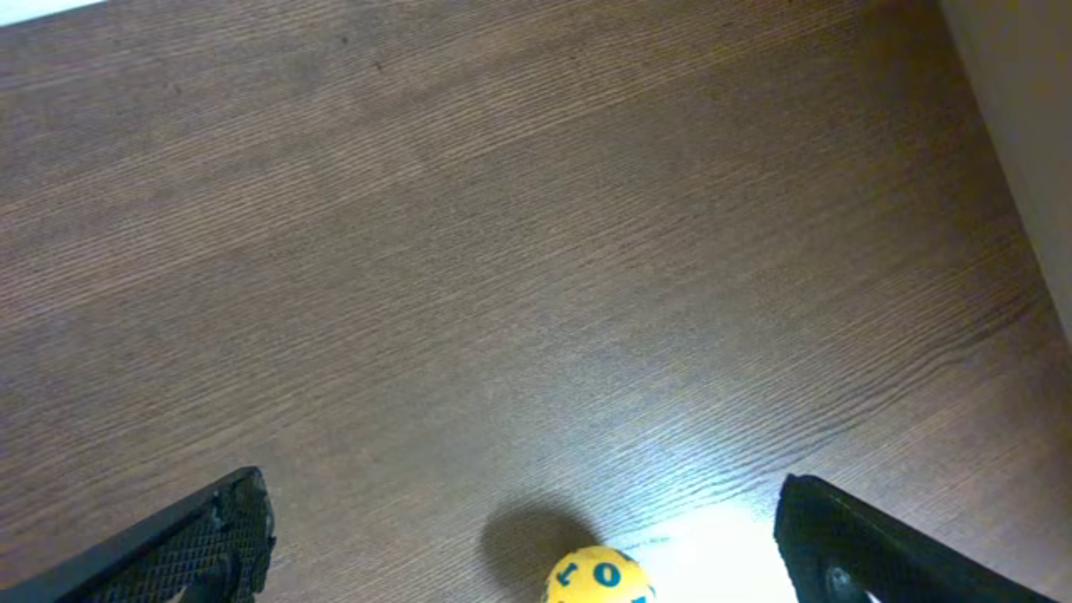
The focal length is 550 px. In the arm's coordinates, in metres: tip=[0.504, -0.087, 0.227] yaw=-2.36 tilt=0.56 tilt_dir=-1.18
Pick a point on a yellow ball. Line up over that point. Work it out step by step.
Yellow ball: pixel (597, 577)
Spot straight below the gripper: (441, 390)
Offset right in the image ≈ 0.078 m
Offset up in the image ≈ -0.094 m
Image right, in the arm's axes = (cos(yaw), sin(yaw)) = (cos(-2.36), sin(-2.36)) = (-0.710, -0.704)
Image up, in the arm's axes = (-sin(yaw), cos(yaw)) = (0.704, -0.710)
Move = offset right · image right + offset up · image up = 0.078 · (-0.710, -0.704) + (-0.094) · (0.704, -0.710) = (-0.122, 0.012) m
Goal = tip + move = (0.504, -0.087) + (-0.122, 0.012) = (0.382, -0.075) m
Distance to move = √((-0.122)² + 0.012²) = 0.123 m
Lined up already (within 0.02 m)? 0.123 ≥ 0.02, so no
